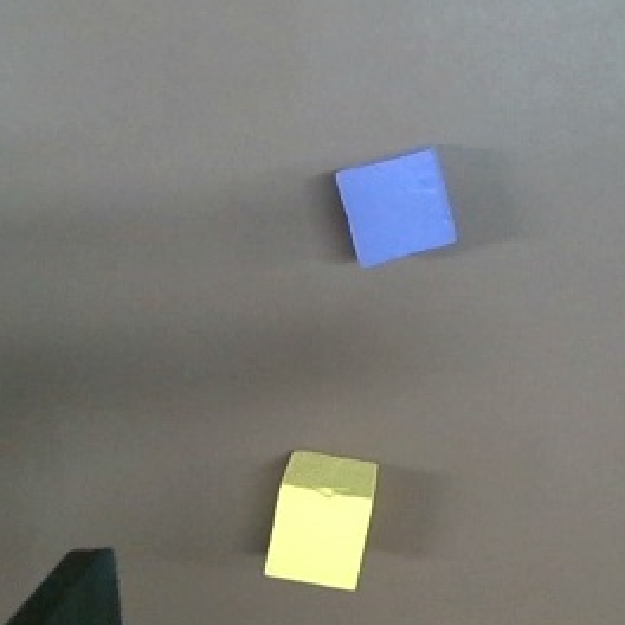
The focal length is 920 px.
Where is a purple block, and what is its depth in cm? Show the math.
Location: (394, 200)
Opposite edges: (349, 220), (445, 196)
Span in the image = √((445 − 349)² + (220 − 196)²) = 99 px
Actual span ≈ 5.9 cm
Depth = focal length × actual span ÷ span in the image = 920 × 5.9 ÷ 99 = 54.8 cm
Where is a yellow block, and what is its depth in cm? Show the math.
Location: (327, 493)
Opposite edges: (310, 584), (333, 458)
Span in the image = √((333 − 310)² + (584 − 458)²) = 128 px
Actual span ≈ 7.9 cm
Depth = focal length × actual span ÷ span in the image = 920 × 7.9 ÷ 128 = 56.8 cm
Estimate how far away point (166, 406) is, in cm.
61.9
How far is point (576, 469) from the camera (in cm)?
62.8
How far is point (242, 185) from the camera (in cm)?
59.9
